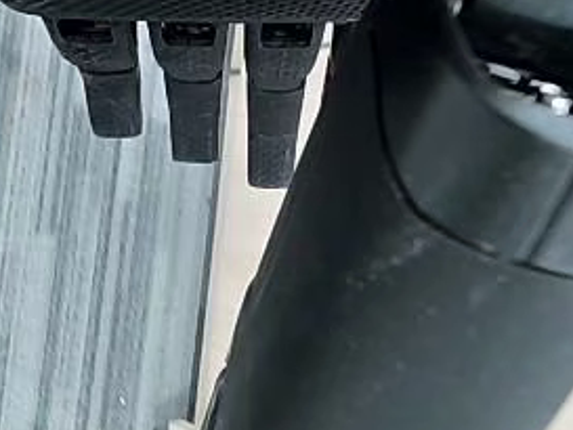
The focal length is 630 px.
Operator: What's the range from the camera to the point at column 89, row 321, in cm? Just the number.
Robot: 71.7
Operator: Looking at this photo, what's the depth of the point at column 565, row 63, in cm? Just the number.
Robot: 6.3
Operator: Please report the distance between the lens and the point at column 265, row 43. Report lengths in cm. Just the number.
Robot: 12.8
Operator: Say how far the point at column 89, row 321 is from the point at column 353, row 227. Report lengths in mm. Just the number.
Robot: 702
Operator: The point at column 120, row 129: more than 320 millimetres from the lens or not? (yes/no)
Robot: no
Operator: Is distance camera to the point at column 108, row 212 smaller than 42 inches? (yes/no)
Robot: yes
